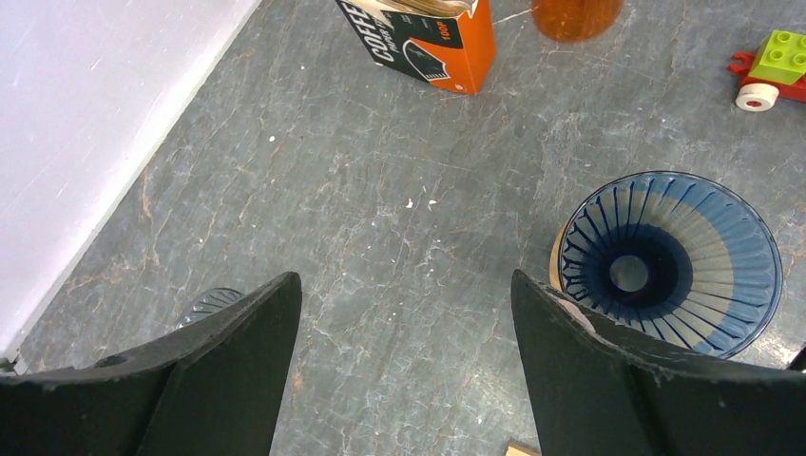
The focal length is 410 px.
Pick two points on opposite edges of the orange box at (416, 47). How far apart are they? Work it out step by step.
Physical size ≈ 13.7 cm
Endpoints: (366, 47), (494, 47)
Size in the image = 494 - 366 = 128 px
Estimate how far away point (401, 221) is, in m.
0.45
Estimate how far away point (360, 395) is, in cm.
42.9
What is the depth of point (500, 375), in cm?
39.4
